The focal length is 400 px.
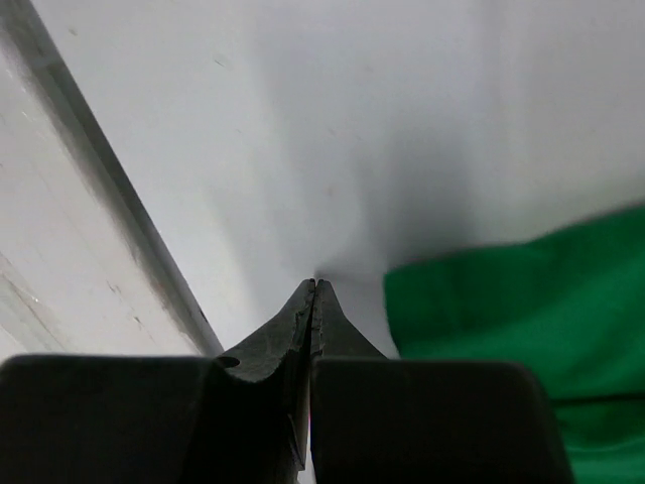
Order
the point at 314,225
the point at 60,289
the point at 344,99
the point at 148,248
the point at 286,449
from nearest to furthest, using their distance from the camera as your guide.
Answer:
the point at 286,449 → the point at 344,99 → the point at 314,225 → the point at 148,248 → the point at 60,289

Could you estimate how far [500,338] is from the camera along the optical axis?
0.14 metres

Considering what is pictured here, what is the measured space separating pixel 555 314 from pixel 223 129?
12.1 cm

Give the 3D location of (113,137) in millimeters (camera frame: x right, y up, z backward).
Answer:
(-75, 35, -136)

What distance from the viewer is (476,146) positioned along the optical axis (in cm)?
10.9

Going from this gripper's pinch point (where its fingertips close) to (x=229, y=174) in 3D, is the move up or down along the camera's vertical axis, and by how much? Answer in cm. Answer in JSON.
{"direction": "up", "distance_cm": 4.0}

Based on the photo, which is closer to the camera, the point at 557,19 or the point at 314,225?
the point at 557,19

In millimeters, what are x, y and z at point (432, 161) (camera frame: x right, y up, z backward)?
(30, 23, -115)

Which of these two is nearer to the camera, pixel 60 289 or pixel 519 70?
pixel 519 70

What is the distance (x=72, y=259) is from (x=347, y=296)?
120 millimetres

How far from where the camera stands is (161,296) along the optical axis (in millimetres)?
175

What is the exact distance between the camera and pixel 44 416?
0.03 metres

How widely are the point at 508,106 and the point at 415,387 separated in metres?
0.09

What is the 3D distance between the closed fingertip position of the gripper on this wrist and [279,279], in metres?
0.02

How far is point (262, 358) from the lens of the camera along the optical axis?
7.7cm

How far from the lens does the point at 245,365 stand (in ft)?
0.24

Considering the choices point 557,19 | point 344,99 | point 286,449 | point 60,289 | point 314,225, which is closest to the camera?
point 286,449

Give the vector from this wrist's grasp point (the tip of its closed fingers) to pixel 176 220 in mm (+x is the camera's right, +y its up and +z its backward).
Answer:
(-53, 26, -2)

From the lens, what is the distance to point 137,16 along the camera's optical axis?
110 millimetres

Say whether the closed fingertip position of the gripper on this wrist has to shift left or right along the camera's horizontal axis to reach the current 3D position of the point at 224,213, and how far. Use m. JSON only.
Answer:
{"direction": "left", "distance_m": 0.033}

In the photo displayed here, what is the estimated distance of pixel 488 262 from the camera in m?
0.13

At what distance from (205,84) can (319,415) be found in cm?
11.1

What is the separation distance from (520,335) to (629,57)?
86 mm

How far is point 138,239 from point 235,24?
9.6 cm

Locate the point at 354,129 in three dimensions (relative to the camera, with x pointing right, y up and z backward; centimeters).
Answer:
(0.7, 3.2, -11.5)

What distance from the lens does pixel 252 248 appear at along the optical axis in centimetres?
15.0
